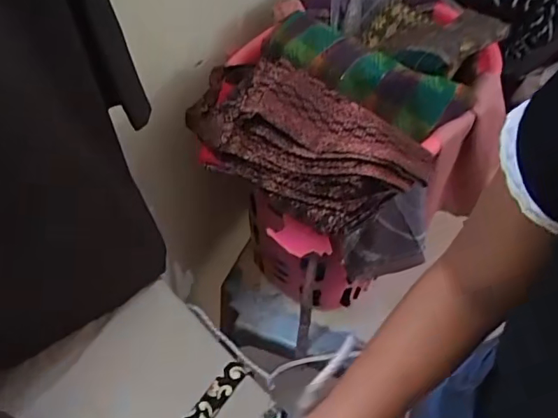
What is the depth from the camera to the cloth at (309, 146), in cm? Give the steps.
Opposite edges: (212, 71), (405, 192)
Actual size across the view ≈ 27.9 cm
Size in pixels = sqrt((405 - 212)^2 + (192 - 71)^2) = 228 px
Focal length ≈ 530 px
Distance = focal length * actual size / size in pixels = 530 * 27.9 / 228 = 64.9 cm
